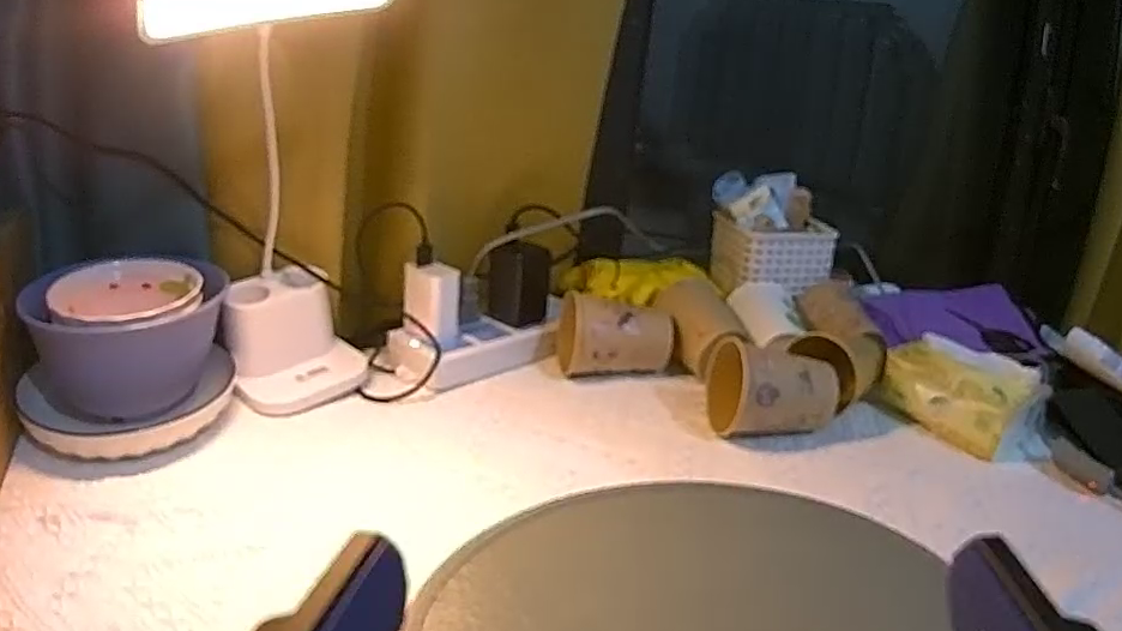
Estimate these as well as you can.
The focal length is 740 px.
Could the gripper sweep through the whole right half of the photo and hit the brown paper cup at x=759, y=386?
yes
A box must be placed so both the brown paper cup and the desk lamp are to its right in the image. Which one should it sit just beside, the brown paper cup or the desk lamp?
the desk lamp
If this photo were flipped vertically, which side would the white basket at x=792, y=262 be on, right or left?
right
If an object at the centre and the desk lamp were listed from left to right, would the desk lamp be listed before or after the centre object?
before
